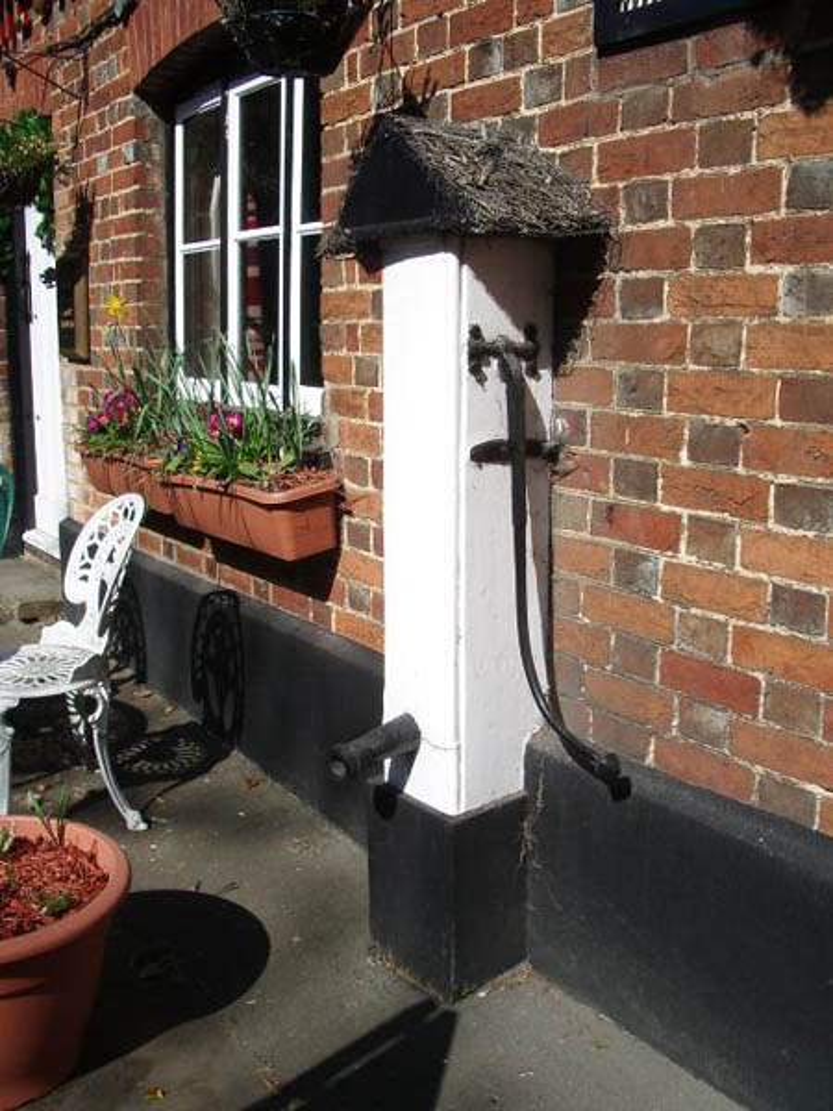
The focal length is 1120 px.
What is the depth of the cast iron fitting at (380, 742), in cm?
223.3
